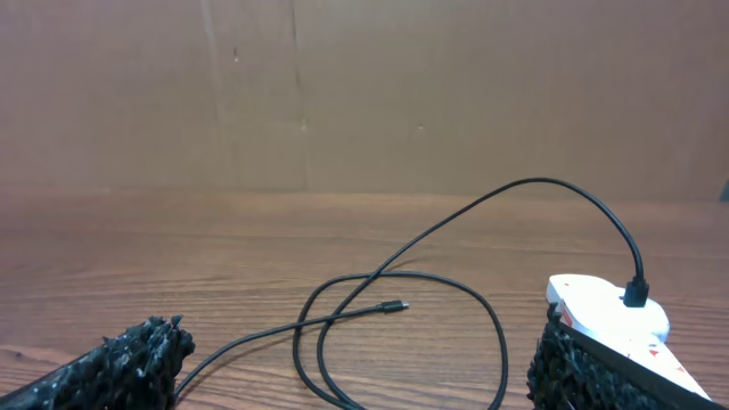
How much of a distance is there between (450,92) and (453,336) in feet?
1.213

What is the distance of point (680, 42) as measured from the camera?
0.496 meters

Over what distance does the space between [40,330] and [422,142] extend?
0.526 m

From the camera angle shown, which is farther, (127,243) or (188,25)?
(188,25)

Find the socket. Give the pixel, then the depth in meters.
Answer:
(611, 325), 0.275 meters

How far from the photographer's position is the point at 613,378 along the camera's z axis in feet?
0.222

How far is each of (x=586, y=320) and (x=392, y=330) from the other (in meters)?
0.160

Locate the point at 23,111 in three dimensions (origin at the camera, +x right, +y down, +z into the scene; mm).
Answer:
(-613, -168, 664)

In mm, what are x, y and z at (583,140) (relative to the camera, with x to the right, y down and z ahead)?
(341, -96, 563)

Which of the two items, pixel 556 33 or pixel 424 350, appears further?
pixel 556 33

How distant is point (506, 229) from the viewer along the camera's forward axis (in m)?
0.510

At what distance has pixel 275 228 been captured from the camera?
536 millimetres

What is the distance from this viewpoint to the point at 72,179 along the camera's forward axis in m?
0.710

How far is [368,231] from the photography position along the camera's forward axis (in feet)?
1.693

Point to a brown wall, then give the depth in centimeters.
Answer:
(365, 92), 57.8 centimeters

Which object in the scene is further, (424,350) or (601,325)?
(424,350)

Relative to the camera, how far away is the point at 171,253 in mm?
483

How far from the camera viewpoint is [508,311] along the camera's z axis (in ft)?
1.191

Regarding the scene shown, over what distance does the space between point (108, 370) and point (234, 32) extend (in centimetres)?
59.7
